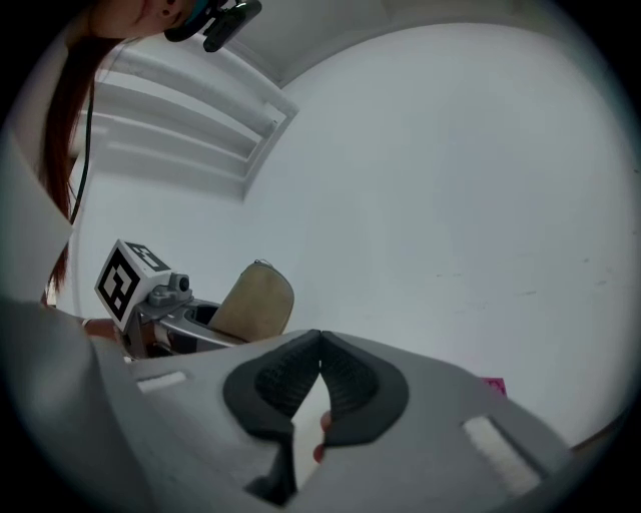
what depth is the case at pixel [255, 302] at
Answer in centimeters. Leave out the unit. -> 15.3
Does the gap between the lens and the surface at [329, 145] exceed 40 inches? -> No
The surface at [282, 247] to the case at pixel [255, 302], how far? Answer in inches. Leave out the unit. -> 22.2
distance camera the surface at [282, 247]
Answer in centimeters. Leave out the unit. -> 70.1
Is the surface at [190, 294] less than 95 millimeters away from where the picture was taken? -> No
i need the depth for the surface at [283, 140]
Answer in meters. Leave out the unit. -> 0.764
